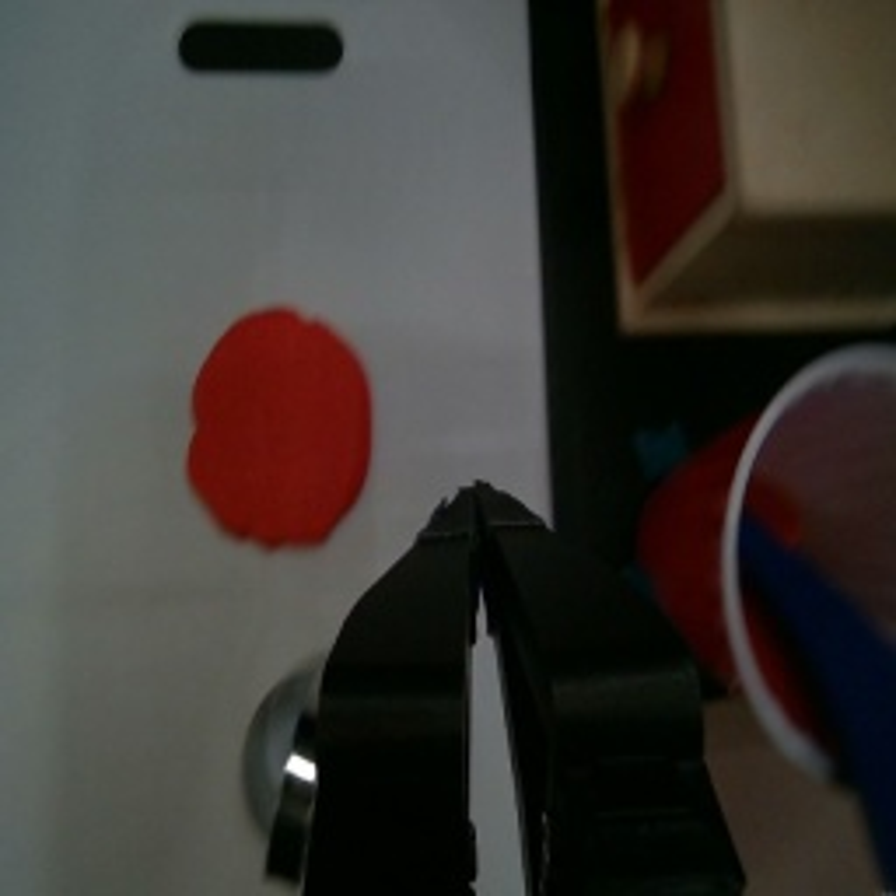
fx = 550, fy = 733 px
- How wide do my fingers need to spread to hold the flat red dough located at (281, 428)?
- 7.9 cm
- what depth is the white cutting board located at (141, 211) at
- 25.8 cm
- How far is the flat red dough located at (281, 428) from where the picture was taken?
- 24.7 cm
